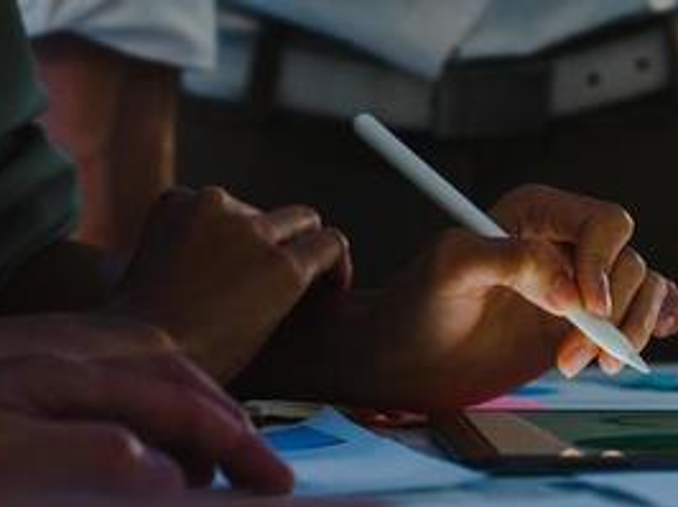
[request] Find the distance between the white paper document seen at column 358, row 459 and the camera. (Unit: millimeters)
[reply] 1454 mm
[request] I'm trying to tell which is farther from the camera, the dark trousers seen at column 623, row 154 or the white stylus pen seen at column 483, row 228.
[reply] the dark trousers
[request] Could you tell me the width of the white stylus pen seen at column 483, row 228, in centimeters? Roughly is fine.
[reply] 1 cm
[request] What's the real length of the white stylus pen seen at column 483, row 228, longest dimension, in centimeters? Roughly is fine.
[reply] 17 cm
